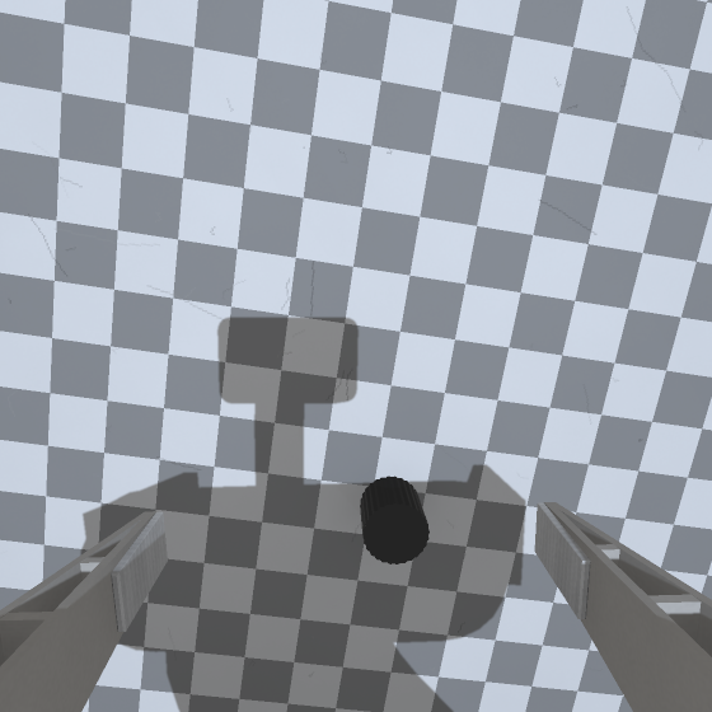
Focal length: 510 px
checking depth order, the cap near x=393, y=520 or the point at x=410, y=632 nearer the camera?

The cap near x=393, y=520

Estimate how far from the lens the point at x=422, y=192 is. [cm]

About 15 centimeters

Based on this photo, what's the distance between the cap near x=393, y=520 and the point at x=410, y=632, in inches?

About 2 inches

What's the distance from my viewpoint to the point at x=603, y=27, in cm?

About 14 centimeters

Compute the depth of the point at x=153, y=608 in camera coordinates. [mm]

About 174 millimeters

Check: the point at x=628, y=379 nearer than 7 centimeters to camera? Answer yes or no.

No

